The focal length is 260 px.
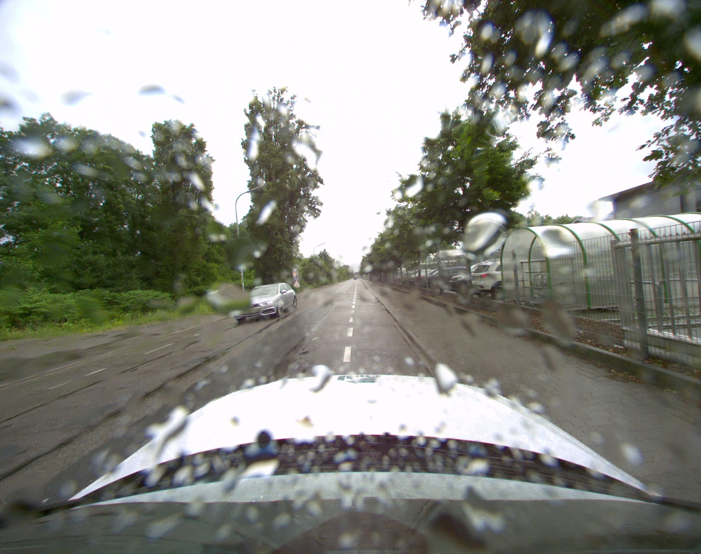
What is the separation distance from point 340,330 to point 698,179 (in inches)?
264

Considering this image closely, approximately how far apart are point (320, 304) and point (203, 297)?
128 feet

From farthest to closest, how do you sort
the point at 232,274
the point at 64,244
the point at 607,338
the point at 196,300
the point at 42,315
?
the point at 232,274 > the point at 196,300 > the point at 64,244 > the point at 42,315 > the point at 607,338

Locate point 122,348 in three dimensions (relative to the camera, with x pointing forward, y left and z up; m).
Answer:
(8.01, 7.12, -2.19)

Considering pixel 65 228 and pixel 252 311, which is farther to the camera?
pixel 65 228

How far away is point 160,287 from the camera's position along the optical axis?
42.2 m

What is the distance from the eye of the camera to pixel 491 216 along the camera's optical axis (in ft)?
29.9

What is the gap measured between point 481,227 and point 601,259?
10.5 feet

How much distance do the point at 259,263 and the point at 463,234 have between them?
29.4 m

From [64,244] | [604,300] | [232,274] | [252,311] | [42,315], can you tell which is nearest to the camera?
[604,300]

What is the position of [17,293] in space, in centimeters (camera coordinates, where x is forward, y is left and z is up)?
(2080, 2680, -138)

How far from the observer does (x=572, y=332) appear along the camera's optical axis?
4.42m

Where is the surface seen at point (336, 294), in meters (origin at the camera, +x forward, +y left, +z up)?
(22.60, 1.62, -1.63)

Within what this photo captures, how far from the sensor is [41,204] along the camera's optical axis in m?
25.3

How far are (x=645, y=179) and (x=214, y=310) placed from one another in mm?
19062

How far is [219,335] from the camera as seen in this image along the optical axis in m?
7.93

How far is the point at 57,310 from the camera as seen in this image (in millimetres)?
19078

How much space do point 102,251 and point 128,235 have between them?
10.1 m

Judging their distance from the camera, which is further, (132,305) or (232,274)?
(232,274)

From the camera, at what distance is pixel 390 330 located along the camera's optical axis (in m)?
7.07

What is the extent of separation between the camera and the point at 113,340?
32.4 ft

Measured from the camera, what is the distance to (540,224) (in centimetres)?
7655
